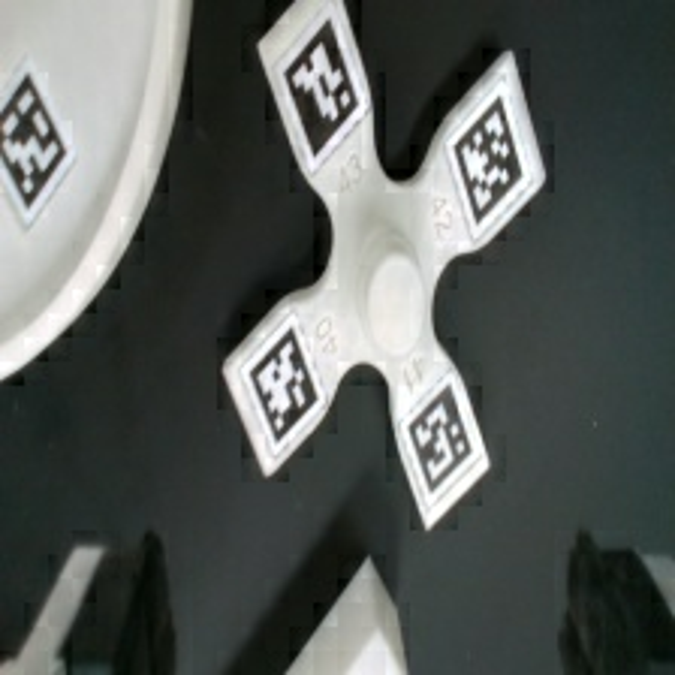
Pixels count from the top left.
- the disc located at (x=76, y=182) depth (centimeters): 17.9
- the surface at (x=540, y=396) depth (centimeters): 20.9
- the surface at (x=393, y=293) depth (centimeters): 15.8
- the surface at (x=384, y=125) depth (centimeters): 18.8
- the surface at (x=495, y=522) depth (centimeters): 21.6
- the surface at (x=52, y=326) depth (centimeters): 17.3
- Distance (the surface at (x=540, y=396), the disc located at (x=76, y=182)) (centimeters): 19.4
